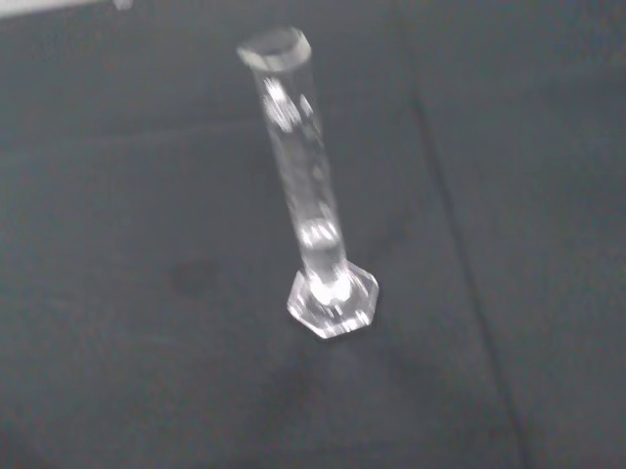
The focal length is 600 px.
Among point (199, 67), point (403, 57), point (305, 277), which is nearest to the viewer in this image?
point (305, 277)

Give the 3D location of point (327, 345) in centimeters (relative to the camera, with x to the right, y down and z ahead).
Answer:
(0.8, 7.2, 38.8)

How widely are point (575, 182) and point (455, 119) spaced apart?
0.398 ft

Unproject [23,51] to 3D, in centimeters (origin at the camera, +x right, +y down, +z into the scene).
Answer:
(-36.6, -23.2, 75.7)

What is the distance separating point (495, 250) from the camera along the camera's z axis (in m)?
0.421

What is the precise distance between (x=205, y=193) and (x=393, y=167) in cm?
16.1

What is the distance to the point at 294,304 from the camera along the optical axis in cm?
41.0

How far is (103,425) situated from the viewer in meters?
0.374

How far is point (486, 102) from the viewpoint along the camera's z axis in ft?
1.770

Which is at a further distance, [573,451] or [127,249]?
[127,249]

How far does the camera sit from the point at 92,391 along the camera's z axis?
0.393 m

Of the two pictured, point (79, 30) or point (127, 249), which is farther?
point (79, 30)

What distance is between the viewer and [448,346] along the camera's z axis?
37.5cm

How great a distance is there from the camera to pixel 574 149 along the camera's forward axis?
48.0 centimetres

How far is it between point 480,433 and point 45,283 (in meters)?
0.337

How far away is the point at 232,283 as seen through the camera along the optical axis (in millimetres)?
438

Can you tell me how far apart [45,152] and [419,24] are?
0.409 meters

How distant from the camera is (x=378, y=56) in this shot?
621 mm

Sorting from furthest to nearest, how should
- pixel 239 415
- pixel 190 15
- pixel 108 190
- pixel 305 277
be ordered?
pixel 190 15 → pixel 108 190 → pixel 305 277 → pixel 239 415

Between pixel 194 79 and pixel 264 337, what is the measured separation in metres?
0.354

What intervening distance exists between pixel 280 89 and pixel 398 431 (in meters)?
0.202

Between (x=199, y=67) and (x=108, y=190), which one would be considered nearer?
(x=108, y=190)

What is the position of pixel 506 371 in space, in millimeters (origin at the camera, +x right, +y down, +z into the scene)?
(113, 81, 357)
